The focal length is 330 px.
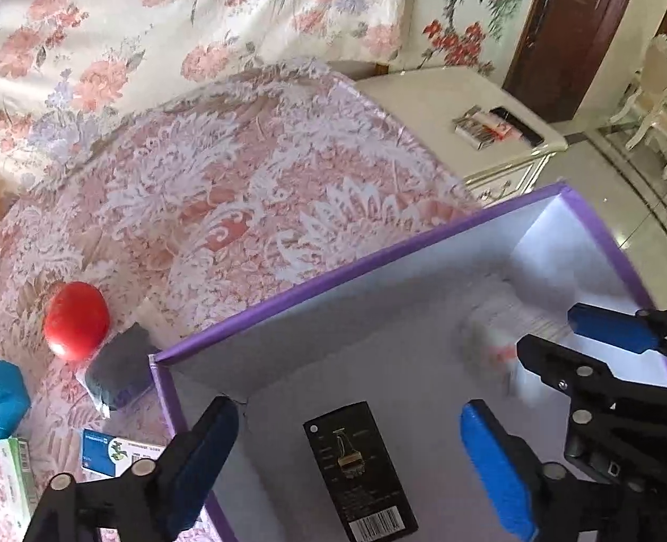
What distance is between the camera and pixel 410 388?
0.207 meters

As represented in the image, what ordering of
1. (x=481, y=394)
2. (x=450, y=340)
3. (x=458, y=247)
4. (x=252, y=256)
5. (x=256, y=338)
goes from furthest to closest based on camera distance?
(x=252, y=256), (x=450, y=340), (x=481, y=394), (x=458, y=247), (x=256, y=338)

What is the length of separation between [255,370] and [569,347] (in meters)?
0.215

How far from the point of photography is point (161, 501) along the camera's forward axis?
0.183ft

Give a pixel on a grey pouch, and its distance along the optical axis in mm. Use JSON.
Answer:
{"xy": [120, 372], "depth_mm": 200}

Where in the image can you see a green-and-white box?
[19, 472]

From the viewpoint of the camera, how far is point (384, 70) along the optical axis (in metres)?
0.846

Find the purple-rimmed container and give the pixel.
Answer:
(362, 336)

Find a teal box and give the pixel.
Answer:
(1, 398)

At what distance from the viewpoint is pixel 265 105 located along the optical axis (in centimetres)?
38.0

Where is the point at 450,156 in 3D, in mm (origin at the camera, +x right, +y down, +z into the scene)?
(254, -259, 661)

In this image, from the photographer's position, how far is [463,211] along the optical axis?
0.288 m

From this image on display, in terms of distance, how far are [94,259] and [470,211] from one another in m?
0.379

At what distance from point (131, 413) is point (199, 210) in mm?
192

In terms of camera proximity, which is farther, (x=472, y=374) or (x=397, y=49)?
(x=397, y=49)

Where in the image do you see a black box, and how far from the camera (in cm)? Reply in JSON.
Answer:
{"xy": [360, 478], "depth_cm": 14.6}

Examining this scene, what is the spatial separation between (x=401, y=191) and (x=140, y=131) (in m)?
0.371

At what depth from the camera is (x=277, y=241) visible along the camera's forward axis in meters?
0.272

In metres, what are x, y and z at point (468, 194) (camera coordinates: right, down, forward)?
(0.132, -0.079, 0.299)

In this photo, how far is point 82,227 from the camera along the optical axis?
298mm

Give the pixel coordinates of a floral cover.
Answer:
[141, 27]

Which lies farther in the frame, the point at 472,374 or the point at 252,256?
the point at 252,256

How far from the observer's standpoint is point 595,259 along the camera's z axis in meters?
0.156
